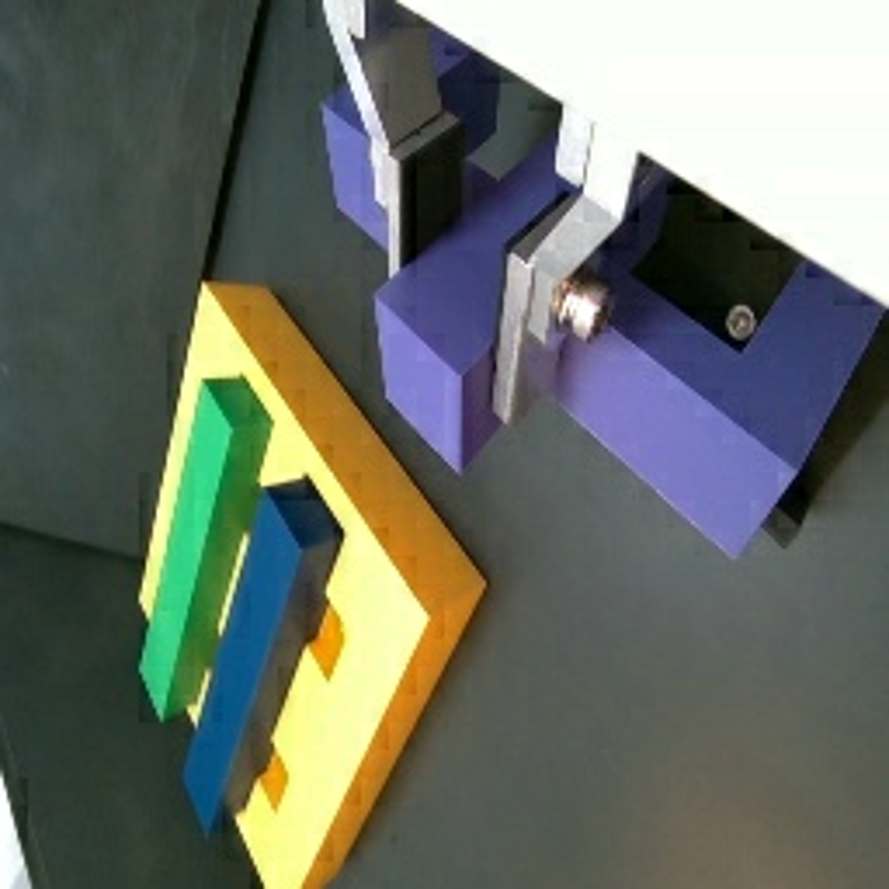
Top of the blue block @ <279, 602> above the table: 81 millimetres.
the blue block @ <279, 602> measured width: 47 millimetres.
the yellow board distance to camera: 265 millimetres.
